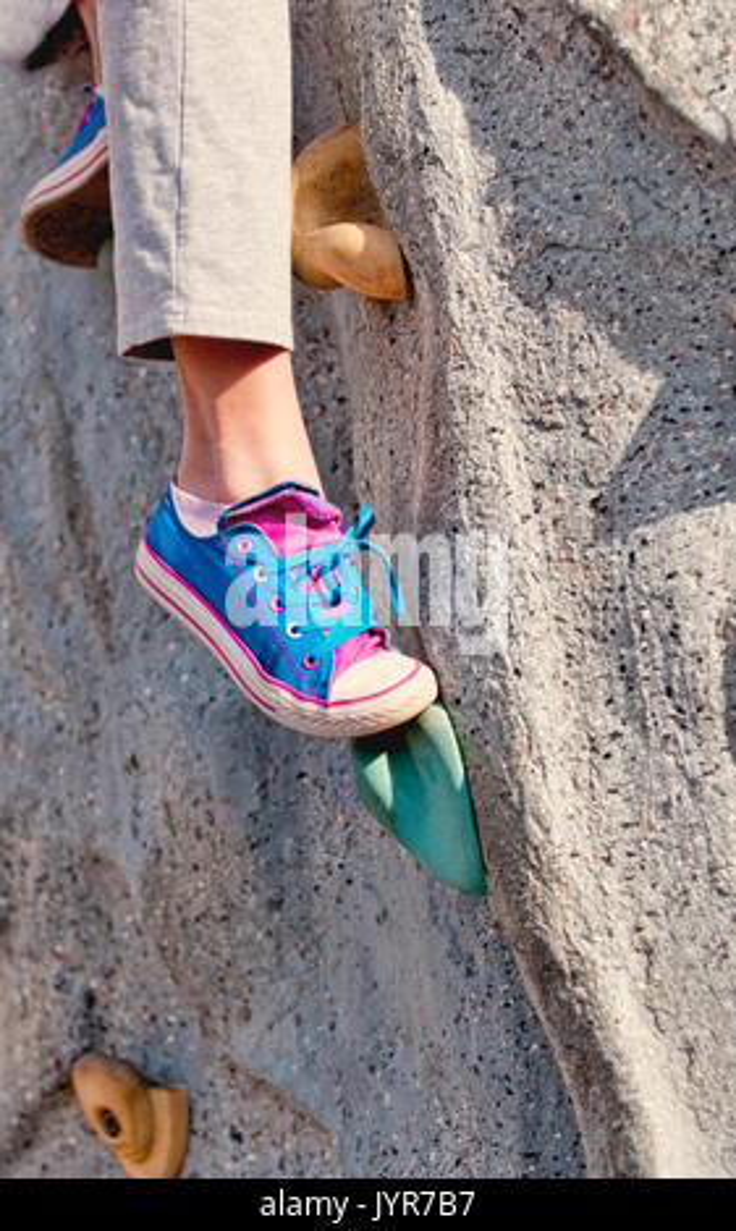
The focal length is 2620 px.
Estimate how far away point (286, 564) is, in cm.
167.3
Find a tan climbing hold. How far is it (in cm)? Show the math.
Pixel: (341, 221)
Edges: (318, 137), (365, 294)
Apparent size = √((365 − 318)² + (294 − 137)²) = 164 px
Real size ≈ 11.3 cm
Distance = focal length × real size / apparent size = 2620 × 11.3 / 164 = 180.5 cm
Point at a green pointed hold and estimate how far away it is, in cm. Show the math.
Pixel: (425, 797)
Edges: (394, 729), (478, 897)
Apparent size = √((478 − 394)² + (897 − 729)²) = 188 px
Real size ≈ 12.3 cm
Distance = focal length × real size / apparent size = 2620 × 12.3 / 188 = 171.4 cm
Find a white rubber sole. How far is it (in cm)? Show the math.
Pixel: (271, 692)
Edges: (137, 577), (399, 724)
Apparent size = √((399 − 137)² + (724 − 577)²) = 300 px
Real size ≈ 19.1 cm
Distance = focal length × real size / apparent size = 2620 × 19.1 / 300 = 166.8 cm
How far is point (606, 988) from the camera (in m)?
1.652
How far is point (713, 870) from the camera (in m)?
1.662
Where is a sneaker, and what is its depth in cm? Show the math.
Pixel: (289, 611)
Edges: (163, 501), (409, 718)
Apparent size = √((409 − 163)² + (718 − 501)²) = 328 px
Real size ≈ 21.0 cm
Distance = focal length × real size / apparent size = 2620 × 21.0 / 328 = 167.7 cm
